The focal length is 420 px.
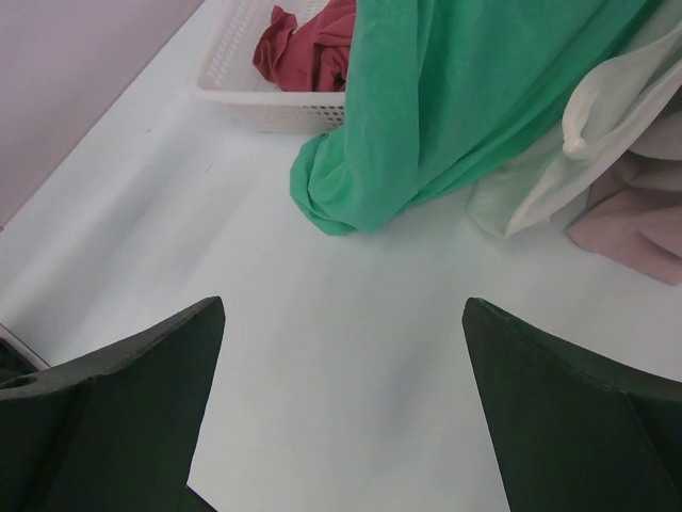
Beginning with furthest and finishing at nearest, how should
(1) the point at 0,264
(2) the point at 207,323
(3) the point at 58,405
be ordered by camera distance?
1. (1) the point at 0,264
2. (2) the point at 207,323
3. (3) the point at 58,405

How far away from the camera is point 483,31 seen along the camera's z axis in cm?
23.0

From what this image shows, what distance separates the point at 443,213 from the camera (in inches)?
18.28

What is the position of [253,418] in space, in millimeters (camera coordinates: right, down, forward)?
(-93, 160, 416)

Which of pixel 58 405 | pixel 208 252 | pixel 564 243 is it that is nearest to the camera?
pixel 58 405

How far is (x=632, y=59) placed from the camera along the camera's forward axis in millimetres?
203

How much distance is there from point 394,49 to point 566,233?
30.2cm

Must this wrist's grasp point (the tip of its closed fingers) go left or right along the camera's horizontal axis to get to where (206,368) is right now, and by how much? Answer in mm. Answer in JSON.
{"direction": "left", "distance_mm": 44}

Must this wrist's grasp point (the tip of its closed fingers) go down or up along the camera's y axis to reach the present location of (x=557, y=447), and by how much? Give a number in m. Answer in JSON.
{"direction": "down", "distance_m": 0.022}

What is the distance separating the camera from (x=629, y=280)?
1.299 feet

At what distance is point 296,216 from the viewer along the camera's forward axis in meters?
0.504

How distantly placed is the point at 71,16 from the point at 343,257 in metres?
0.571

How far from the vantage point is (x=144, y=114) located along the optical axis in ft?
2.087

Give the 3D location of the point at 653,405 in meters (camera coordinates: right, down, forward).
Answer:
(0.044, 0.021, 0.059)

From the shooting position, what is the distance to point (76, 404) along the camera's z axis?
71 millimetres

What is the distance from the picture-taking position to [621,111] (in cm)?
21.4

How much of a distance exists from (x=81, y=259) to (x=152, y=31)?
448 millimetres

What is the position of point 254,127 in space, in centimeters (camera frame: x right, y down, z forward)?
(-12.1, -17.3, 54.8)

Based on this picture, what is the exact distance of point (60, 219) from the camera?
0.583 meters

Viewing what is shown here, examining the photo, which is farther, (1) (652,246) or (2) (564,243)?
(2) (564,243)

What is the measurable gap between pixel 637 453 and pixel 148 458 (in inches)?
3.84

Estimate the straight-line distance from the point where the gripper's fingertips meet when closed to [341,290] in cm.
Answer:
30.4

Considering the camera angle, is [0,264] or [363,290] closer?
[363,290]

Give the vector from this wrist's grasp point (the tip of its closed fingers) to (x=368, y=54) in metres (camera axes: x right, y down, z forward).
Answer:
(0.013, -0.128, 0.078)

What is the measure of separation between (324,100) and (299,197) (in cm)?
11.7

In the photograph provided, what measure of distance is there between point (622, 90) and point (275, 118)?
14.92 inches
